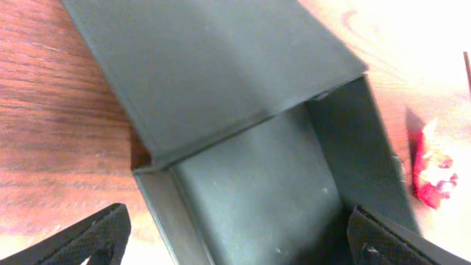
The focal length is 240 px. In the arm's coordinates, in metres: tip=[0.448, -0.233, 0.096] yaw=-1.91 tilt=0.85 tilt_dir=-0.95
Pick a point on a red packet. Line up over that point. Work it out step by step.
Red packet: pixel (436, 177)
Where the gripper would land: (160, 200)
Error right in the picture ≈ 0.430 m
Error up in the picture ≈ 0.026 m
Picture right, in the arm's axes = (cos(yaw), sin(yaw)) = (cos(-1.91), sin(-1.91)) = (-0.333, -0.943)
Picture up, in the arm's axes = (-sin(yaw), cos(yaw)) = (0.943, -0.333)
Move = error right × picture right + error up × picture up = 0.430 × (-0.333, -0.943) + 0.026 × (0.943, -0.333) = (-0.119, -0.414) m
New position = tip + move = (0.448, -0.233) + (-0.119, -0.414) = (0.329, -0.647) m
Length of the move = √((-0.119)² + (-0.414)²) = 0.431 m
Lined up before moving (within 0.02 m)? 0.431 ≥ 0.02, so no
